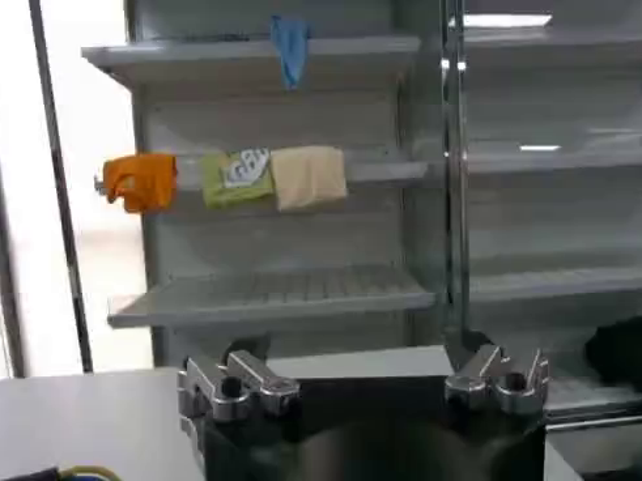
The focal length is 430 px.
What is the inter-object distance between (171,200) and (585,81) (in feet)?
4.892

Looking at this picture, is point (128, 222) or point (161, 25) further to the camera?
point (128, 222)

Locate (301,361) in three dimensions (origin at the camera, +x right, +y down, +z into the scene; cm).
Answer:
(-2.9, 18.5, 66.4)

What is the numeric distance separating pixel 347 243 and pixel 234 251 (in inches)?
15.89

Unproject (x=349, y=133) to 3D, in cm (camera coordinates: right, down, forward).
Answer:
(10.5, -38.0, 155.6)

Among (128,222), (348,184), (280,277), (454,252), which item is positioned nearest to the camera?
(454,252)

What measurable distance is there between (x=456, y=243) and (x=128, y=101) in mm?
1352

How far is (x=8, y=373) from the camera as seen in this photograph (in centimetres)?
188.7

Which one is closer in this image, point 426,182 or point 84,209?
point 426,182

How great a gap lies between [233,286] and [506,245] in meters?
0.992

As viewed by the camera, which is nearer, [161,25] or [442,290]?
[442,290]

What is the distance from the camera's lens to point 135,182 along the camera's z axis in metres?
1.157

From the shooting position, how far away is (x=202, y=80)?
1.422 m

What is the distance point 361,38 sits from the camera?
3.888 ft

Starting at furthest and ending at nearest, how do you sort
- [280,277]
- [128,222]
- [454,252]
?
[128,222] > [280,277] > [454,252]

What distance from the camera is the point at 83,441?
0.490 m

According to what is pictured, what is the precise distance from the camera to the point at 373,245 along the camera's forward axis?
156.9 centimetres

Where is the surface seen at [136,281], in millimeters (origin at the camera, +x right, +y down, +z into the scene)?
(-735, 166, 1775)

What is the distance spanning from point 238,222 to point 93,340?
0.846 meters

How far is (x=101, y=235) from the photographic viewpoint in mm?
1777

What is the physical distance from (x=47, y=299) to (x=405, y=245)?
4.858 ft

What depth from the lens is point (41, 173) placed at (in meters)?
1.789

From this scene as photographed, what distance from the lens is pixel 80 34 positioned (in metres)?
1.691
